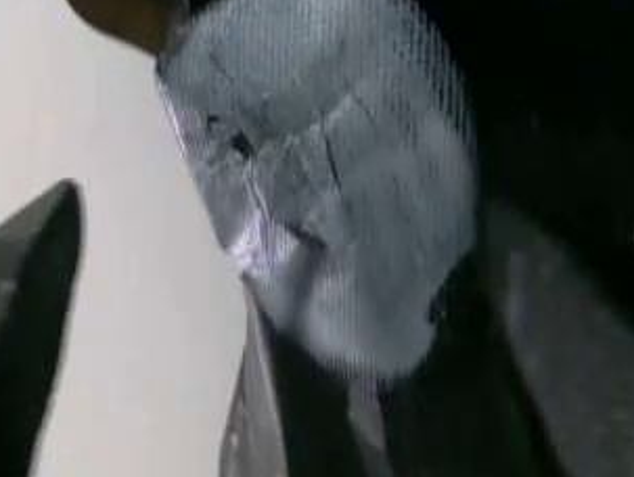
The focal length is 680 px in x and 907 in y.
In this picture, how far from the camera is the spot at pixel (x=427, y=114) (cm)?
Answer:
12.4 cm.
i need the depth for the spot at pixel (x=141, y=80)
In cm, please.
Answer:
21.3 cm.
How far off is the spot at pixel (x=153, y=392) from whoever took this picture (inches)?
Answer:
10.9 in.
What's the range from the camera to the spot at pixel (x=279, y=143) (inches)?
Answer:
5.1 in.
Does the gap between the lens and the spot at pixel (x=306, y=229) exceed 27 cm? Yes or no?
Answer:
No.
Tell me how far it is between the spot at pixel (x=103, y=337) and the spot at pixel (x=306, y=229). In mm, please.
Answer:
170 mm.
